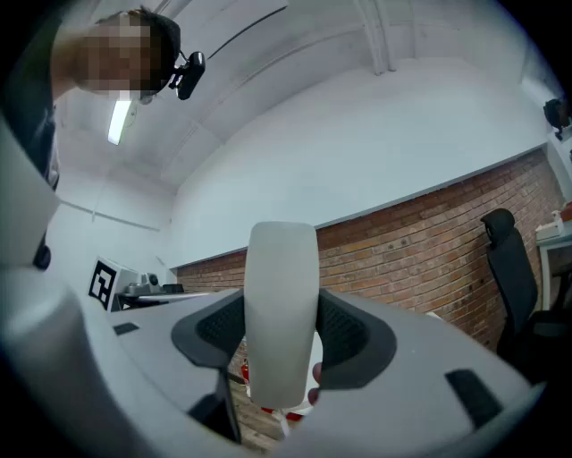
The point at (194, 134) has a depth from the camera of 61.8 in.
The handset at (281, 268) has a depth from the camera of 3.3 in.
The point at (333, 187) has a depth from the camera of 31.4 in.
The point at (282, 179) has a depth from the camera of 40.2 in.
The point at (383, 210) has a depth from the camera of 29.1 in.
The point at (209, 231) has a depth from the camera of 54.0 in.
